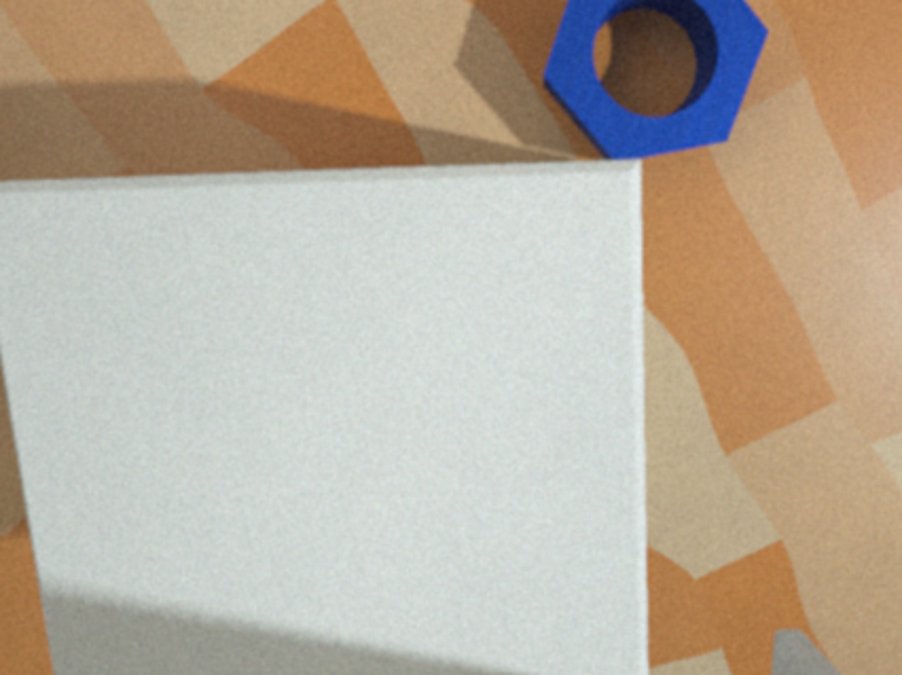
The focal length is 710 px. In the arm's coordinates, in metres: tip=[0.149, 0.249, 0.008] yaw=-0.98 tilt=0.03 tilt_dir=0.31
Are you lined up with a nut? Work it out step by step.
Nut: at (695, 9)
Going straight down, the gripper lands at: (490, 505)
Gap right in the image ≈ 0.035 m
Gap up in the image ≈ 0.094 m
Image right, in the arm's axes = (cos(yaw), sin(yaw)) = (cos(-0.98), sin(-0.98)) = (0.557, -0.830)
Image up, in the arm's axes = (-sin(yaw), cos(yaw)) = (0.830, 0.557)
Move = gap right × image right + gap up × image up = 0.035 × (0.557, -0.830) + 0.094 × (0.830, 0.557) = (0.098, 0.023) m
Target = tip + move = (0.149, 0.249) + (0.098, 0.023) = (0.247, 0.272) m
Length of the move = √(0.098² + 0.023²) = 0.101 m
Lined up (within 0.02 m)? 0.101 ≥ 0.02, so no
